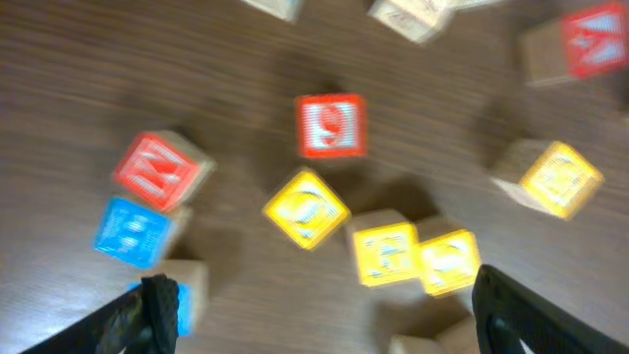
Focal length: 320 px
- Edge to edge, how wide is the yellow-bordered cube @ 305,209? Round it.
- about 3 cm
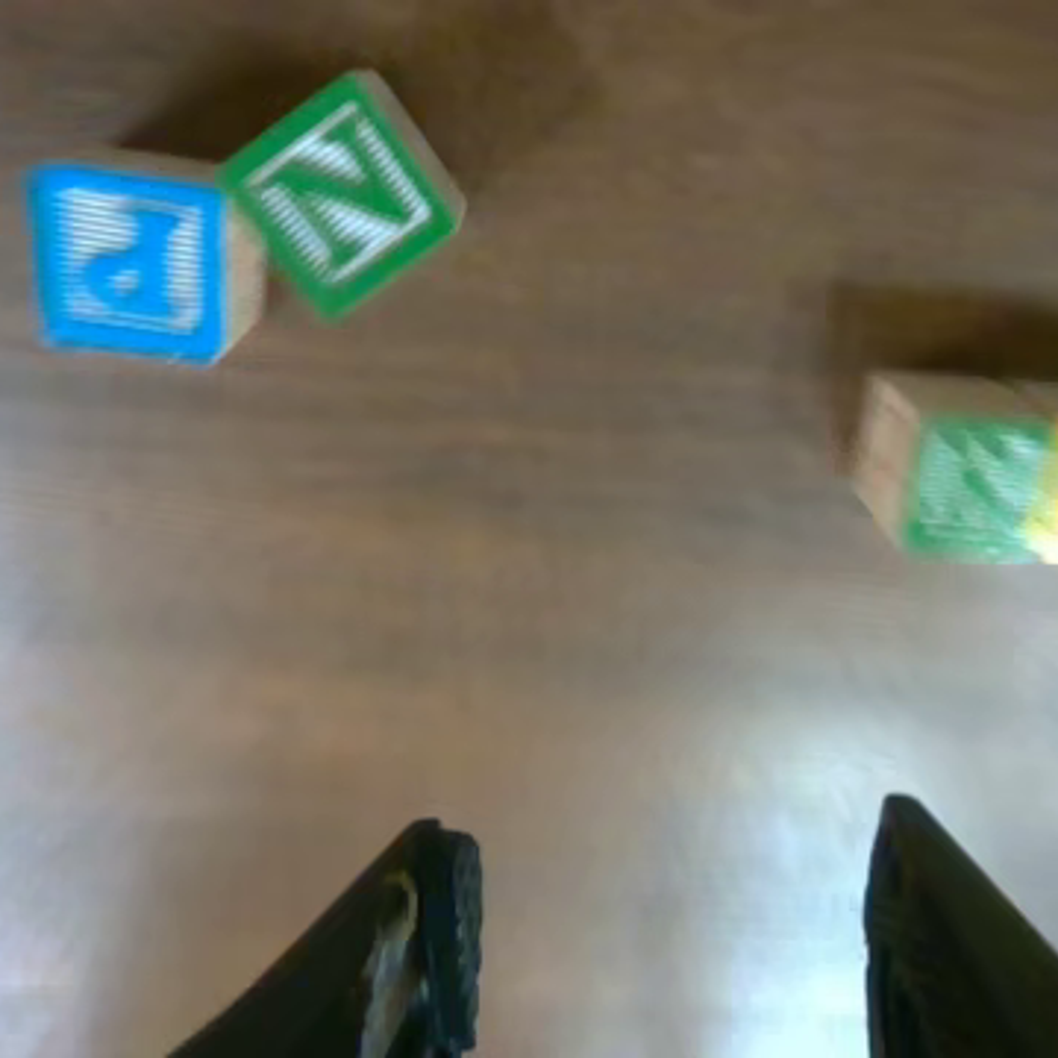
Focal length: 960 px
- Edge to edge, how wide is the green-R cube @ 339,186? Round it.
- about 3 cm
